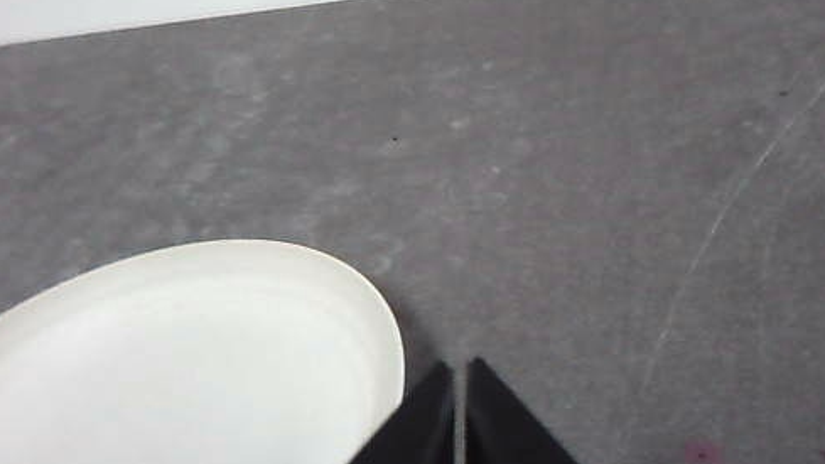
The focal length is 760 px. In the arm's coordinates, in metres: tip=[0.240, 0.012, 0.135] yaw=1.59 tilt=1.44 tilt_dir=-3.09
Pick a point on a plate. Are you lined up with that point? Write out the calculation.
Plate: pixel (125, 429)
Going straight down, the gripper lands: below the picture
Error right in the picture: about -0.152 m
Error up in the picture: about 0.122 m
Picture right, in the arm's axes = (cos(yaw), sin(yaw)) = (cos(1.59), sin(1.59)) = (-0.019, 1.000)
Picture up, in the arm's axes = (-sin(yaw), cos(yaw)) = (-1.000, -0.019)
Move = error right * picture right + error up * picture up = -0.152 * (-0.019, 1.000) + 0.122 * (-1.000, -0.019) = (-0.119, -0.154) m
Target = tip + move = (0.240, 0.012) + (-0.119, -0.154) = (0.121, -0.142) m
Length of the move = sqrt((-0.119)^2 + (-0.154)^2) = 0.195 m
Lined up (within 0.02 m)? 0.195 >= 0.02, so no
